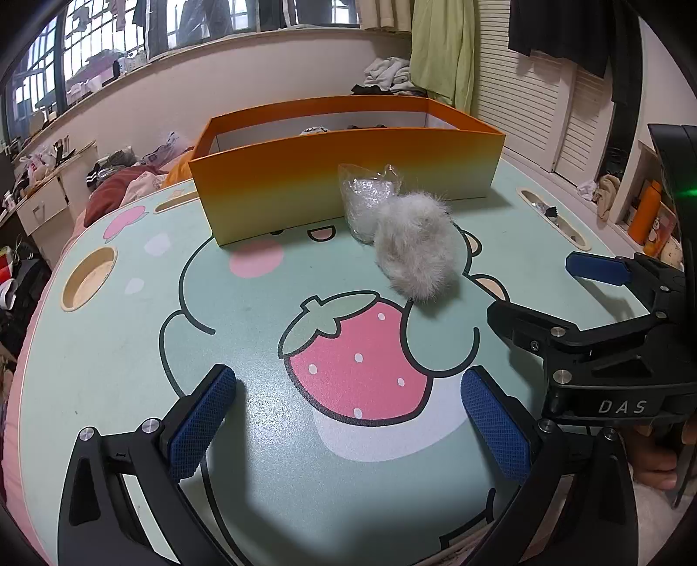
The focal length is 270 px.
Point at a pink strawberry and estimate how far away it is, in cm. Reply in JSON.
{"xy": [342, 354], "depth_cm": 12.3}
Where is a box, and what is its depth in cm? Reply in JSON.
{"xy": [262, 177], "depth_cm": 14.4}
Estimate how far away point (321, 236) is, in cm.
17.6
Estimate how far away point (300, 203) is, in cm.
16.9
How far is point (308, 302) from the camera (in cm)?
14.3
